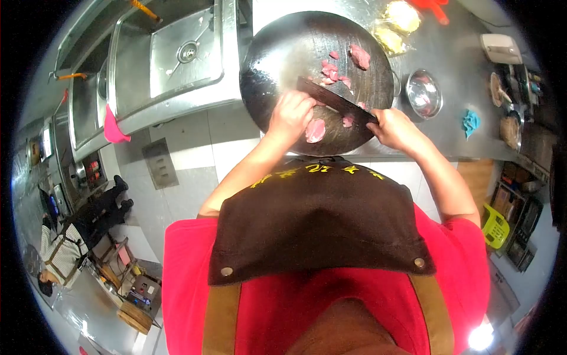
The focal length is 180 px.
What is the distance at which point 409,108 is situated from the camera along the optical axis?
1.381 ft

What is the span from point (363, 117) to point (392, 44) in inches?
9.95

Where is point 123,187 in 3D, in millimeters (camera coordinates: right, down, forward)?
(-1692, 16, 1283)

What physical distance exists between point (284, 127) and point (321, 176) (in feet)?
0.511

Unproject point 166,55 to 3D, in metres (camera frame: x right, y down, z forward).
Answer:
(-0.545, -0.587, 0.513)

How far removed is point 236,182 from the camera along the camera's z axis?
0.319 meters

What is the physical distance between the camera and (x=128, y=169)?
48.85 inches

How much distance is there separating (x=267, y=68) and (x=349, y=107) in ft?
0.682

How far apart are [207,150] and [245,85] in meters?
1.031

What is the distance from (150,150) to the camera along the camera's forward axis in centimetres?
121.9

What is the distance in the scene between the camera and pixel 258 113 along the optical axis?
384mm

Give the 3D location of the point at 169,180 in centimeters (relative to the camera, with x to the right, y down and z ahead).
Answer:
(-103.0, -4.2, 133.2)

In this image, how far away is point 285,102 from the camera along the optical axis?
33.4 cm

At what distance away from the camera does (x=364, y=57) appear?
30.8 cm

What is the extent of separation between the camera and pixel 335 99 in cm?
36.8

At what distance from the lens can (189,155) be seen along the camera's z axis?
1.246m

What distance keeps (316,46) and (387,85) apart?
200mm
